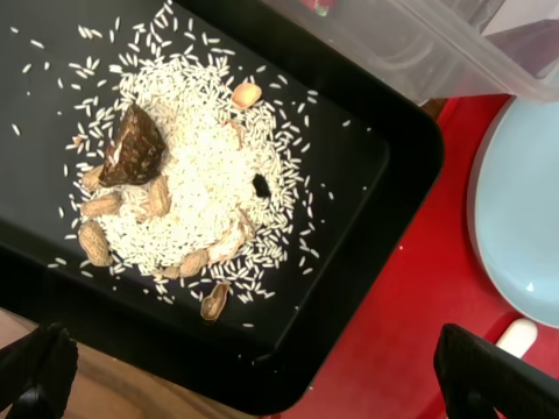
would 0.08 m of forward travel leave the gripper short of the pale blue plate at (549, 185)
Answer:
Yes.
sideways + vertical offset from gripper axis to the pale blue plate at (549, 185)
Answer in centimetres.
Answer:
right 19.3; down 2.1
